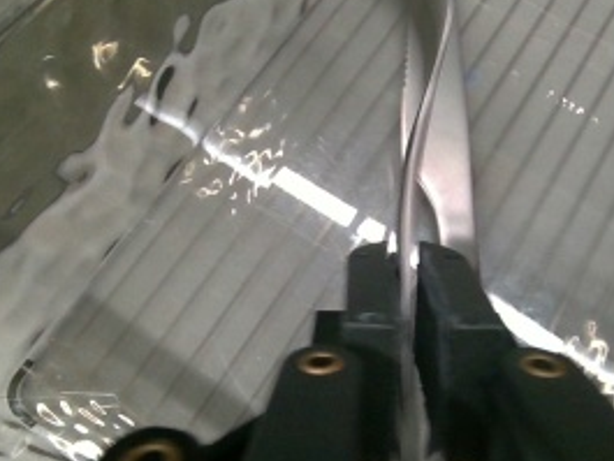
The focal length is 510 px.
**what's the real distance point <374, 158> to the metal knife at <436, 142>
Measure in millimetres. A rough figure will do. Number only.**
33

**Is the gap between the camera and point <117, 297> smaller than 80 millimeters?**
no

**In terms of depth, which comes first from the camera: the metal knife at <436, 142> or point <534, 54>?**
metal knife at <436, 142>

